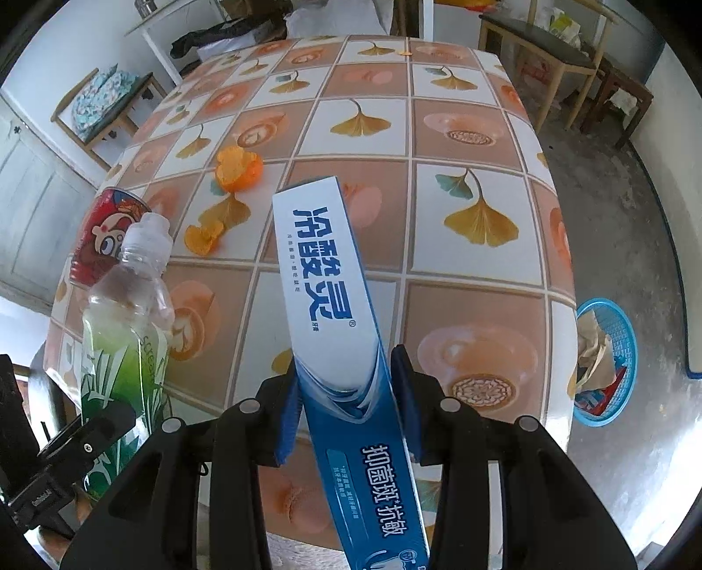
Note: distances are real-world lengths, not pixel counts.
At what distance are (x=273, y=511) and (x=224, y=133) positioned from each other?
0.351m

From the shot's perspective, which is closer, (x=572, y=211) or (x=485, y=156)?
(x=485, y=156)

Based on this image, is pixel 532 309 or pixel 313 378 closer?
pixel 313 378

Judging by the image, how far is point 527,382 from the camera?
0.126 metres

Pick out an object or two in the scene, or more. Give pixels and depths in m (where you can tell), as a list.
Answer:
- table (478, 132): 0.193 m
- bench (540, 44)
- blue basket (619, 333)

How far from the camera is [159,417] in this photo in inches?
5.59

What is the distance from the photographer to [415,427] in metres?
0.072

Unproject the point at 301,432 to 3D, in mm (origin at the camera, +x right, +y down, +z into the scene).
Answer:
(-26, 81, 136)

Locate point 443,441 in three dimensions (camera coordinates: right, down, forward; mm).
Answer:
(27, 44, 65)

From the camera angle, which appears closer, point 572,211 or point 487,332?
point 487,332

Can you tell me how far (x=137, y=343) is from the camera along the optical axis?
0.122 metres

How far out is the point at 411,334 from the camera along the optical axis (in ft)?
0.484

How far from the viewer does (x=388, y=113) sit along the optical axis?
0.214m

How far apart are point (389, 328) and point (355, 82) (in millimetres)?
276

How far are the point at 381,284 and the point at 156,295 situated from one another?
141mm

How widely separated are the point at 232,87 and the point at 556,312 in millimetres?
473

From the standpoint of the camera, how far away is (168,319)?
146 millimetres

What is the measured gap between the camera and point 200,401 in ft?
0.495
